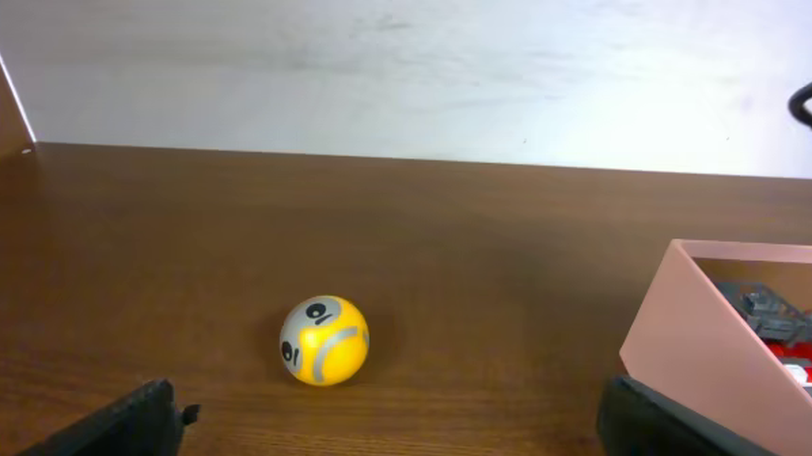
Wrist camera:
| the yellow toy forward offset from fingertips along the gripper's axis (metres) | 0.151 |
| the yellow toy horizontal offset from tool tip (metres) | left: 0.043 |
